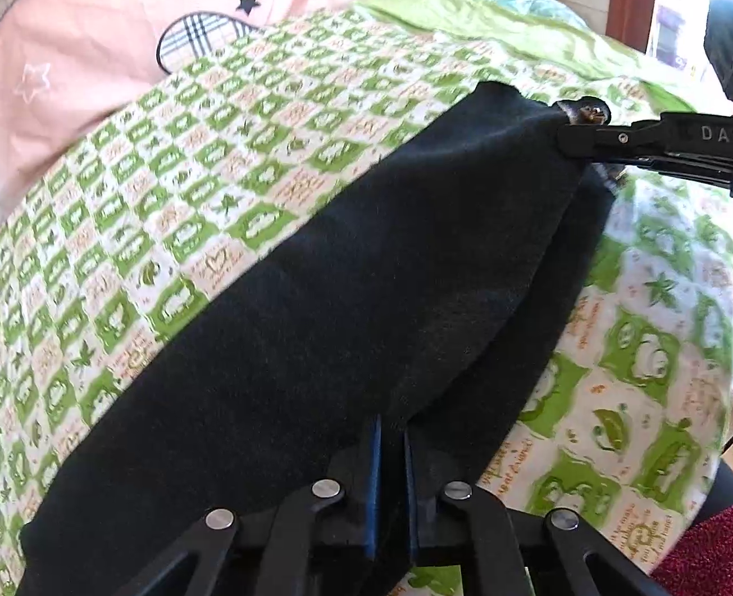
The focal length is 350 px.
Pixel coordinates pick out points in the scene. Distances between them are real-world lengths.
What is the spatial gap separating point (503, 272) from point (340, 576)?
0.484ft

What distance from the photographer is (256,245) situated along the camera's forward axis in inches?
8.44

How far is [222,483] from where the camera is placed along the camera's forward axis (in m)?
0.118

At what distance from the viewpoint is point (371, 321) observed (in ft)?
0.473

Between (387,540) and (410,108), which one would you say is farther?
(410,108)

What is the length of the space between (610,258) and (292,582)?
198 millimetres

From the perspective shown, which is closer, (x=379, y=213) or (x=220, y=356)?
(x=220, y=356)

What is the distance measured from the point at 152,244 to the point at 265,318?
16.6 cm

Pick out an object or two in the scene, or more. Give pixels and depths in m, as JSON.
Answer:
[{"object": "green-and-white checked bed sheet", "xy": [135, 225], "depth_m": 0.259}]

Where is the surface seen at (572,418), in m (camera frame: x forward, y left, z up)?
(0.125, -0.090, -0.051)

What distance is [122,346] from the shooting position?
0.188 meters

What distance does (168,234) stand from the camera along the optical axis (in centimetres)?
24.1

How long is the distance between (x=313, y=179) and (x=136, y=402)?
18.8cm

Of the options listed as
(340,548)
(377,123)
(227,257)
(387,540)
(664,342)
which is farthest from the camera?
(377,123)

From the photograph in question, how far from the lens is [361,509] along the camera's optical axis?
0.067m

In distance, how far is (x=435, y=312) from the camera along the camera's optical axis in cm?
14.7

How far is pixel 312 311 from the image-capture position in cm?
14.6

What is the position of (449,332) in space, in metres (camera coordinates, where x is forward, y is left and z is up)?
(0.143, -0.035, -0.014)
